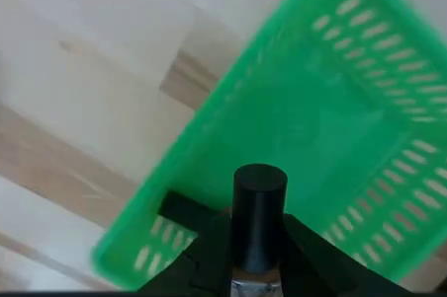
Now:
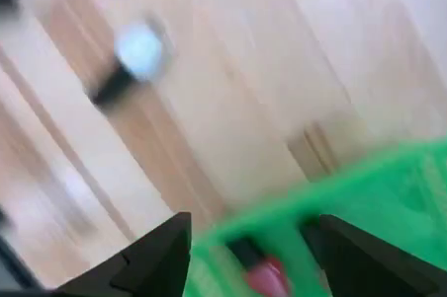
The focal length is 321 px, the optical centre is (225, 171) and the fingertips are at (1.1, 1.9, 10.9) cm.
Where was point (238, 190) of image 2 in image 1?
[143, 164]
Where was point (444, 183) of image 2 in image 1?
[359, 45]
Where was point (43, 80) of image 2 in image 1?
out of view
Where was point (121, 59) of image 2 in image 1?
out of view
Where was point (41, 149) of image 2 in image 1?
out of view
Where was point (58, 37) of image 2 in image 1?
out of view
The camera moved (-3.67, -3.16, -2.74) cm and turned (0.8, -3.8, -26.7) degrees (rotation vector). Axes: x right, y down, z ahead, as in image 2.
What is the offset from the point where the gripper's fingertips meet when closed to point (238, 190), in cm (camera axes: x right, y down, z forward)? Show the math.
In image 1: (143, 164)
Lens distortion: small
With the camera's turn undone = (143, 164) rotated by (-0.8, 3.8, 26.7) degrees = (175, 138)
Shift in x = 175 - 238 = -63 px
Pixels from centre = 175 - 225 = -50 px
Depth = (focal length * move right - pixels from centre * move ahead) / shift = (321 * (-3.67) - (-50) * (-2.74)) / (-63) = (-1178.07 - 137) / (-63) = -1315.07 / (-63) = 20.9 cm
Right of the camera = (x - centre x) * depth / focal length = (238 - 225) * 20.9 / 321 = 0.8 cm
Down from the camera = (y - centre y) * depth / focal length = (190 - 171) * 20.9 / 321 = 1.2 cm
Offset = (right, down, depth) - fingertips = (0.8, 1.2, 20.9) - (1.1, 1.9, 10.9) = (-0.3, -0.7, 10.0) cm
Between the fingers? no
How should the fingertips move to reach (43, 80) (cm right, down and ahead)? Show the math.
In image 1: out of view, so can't triangulate
Estimated depth ~ 21.4 cm
Right of the camera ~ -12.3 cm
Down from the camera ~ -6.2 cm
Offset = (right, down, depth) - fingertips = (-12.3, -6.2, 21.4) - (1.1, 1.9, 10.9) = (-13.4, -8.1, 10.5) cm
Between the fingers? no
